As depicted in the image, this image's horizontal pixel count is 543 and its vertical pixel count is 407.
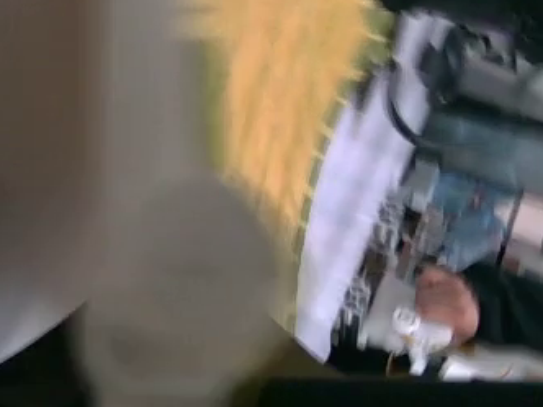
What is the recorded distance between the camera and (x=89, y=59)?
124 millimetres

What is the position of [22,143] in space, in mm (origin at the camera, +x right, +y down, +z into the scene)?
(-46, -11, 114)

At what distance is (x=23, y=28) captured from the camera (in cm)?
10.3

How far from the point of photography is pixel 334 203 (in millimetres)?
471

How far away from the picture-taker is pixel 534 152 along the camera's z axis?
3.946 metres

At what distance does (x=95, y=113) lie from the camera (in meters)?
0.134

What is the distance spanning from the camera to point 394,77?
1.754 ft

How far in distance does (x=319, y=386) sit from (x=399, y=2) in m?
0.373

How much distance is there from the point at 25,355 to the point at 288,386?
58mm

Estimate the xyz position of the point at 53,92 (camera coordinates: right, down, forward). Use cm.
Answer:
(-4.1, -2.1, 11.7)

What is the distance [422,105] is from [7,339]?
0.699 m

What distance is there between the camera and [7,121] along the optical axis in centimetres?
10.8

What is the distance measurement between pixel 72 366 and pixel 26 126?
0.178 ft

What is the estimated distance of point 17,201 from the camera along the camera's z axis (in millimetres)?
119

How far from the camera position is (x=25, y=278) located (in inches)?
5.17

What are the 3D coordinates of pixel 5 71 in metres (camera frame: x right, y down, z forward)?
(-0.044, -0.022, 0.103)
